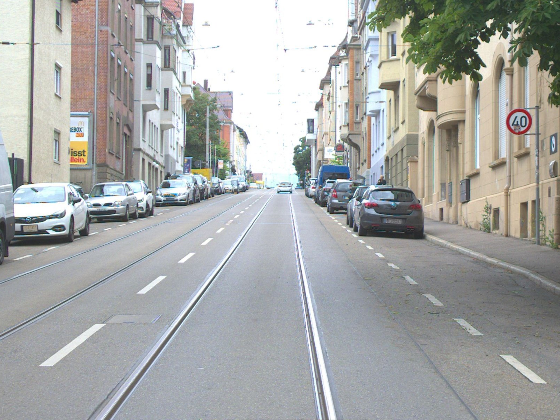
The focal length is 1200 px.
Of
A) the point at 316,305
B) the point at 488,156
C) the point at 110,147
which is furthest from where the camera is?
the point at 110,147

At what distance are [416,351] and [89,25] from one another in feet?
181

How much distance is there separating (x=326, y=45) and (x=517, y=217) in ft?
34.7

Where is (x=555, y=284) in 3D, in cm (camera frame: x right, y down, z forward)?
(417, 112, 1814)

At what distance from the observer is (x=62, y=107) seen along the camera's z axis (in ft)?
160

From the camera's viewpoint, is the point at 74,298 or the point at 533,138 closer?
the point at 74,298

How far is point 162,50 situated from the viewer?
79680 mm

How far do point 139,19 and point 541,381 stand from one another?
64536mm

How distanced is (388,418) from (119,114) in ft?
189

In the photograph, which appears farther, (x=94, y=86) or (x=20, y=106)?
(x=94, y=86)

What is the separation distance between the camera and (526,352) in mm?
11190

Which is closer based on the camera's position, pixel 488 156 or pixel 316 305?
pixel 316 305

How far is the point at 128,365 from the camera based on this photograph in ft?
33.0

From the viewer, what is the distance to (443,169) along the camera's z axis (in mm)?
46961

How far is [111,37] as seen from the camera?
6380 cm

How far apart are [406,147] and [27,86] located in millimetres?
21281

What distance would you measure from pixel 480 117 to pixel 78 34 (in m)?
22.0

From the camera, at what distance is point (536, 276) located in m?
19.5

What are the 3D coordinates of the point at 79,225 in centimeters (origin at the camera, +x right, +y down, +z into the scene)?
(-482, 37, 2886)

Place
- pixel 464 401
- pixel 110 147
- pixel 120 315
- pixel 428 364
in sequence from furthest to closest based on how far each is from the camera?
pixel 110 147, pixel 120 315, pixel 428 364, pixel 464 401

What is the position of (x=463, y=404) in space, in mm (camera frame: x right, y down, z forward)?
(1300, 1368, 8478)

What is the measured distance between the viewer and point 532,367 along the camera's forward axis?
10.3 m

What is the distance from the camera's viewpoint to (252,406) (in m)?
8.26
